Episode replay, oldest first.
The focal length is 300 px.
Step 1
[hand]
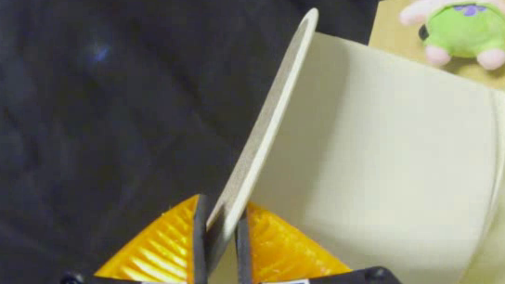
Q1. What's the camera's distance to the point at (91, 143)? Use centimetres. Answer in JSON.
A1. {"value_cm": 39.4}

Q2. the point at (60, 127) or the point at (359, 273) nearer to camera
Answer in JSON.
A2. {"value": "point at (359, 273)"}

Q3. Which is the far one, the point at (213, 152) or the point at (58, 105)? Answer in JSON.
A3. {"value": "point at (213, 152)"}

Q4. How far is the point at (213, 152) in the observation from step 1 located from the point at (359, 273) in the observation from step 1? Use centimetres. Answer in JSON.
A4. {"value_cm": 43.0}

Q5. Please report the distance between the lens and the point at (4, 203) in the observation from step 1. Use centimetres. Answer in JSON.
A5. {"value_cm": 32.9}

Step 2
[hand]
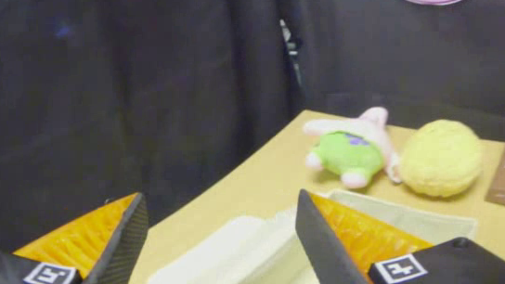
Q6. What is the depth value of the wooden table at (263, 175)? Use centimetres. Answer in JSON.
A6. {"value_cm": 68.1}

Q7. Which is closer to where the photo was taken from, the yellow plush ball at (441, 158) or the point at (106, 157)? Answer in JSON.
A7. {"value": "yellow plush ball at (441, 158)"}

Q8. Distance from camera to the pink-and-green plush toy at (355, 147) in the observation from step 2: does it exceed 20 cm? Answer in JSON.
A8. {"value": true}

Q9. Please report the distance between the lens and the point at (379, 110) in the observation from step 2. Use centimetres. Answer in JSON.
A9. {"value_cm": 68.8}

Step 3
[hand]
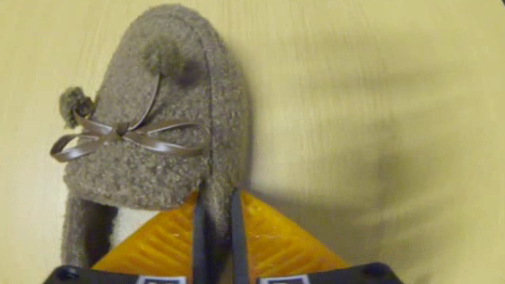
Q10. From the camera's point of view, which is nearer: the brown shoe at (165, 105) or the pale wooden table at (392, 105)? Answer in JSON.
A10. {"value": "brown shoe"}

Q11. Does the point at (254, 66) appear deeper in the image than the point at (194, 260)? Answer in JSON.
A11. {"value": true}

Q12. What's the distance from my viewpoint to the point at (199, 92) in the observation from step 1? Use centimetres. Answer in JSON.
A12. {"value_cm": 47.6}

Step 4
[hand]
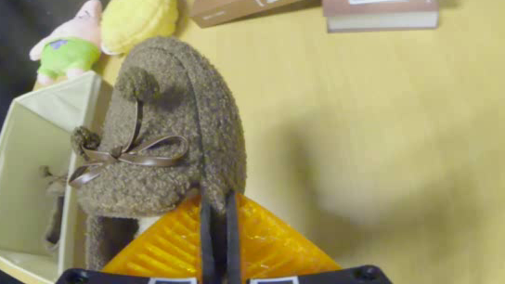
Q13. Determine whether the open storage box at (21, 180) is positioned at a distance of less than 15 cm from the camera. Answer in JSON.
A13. {"value": false}

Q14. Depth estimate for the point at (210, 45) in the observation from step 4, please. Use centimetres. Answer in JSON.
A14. {"value_cm": 48.3}

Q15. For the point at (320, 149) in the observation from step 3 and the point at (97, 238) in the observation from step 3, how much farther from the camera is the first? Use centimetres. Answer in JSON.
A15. {"value_cm": 5.8}

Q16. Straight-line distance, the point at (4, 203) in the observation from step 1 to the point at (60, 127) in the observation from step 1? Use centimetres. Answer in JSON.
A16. {"value_cm": 16.9}

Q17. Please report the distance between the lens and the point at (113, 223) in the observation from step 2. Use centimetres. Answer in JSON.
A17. {"value_cm": 11.6}

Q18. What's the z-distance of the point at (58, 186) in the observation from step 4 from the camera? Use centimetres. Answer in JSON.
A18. {"value_cm": 38.6}

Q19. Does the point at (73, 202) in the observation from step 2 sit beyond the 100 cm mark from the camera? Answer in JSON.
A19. {"value": false}

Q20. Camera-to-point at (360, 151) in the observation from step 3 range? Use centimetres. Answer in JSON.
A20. {"value_cm": 21.2}

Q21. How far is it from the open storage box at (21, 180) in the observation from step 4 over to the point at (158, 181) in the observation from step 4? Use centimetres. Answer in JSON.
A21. {"value_cm": 37.9}

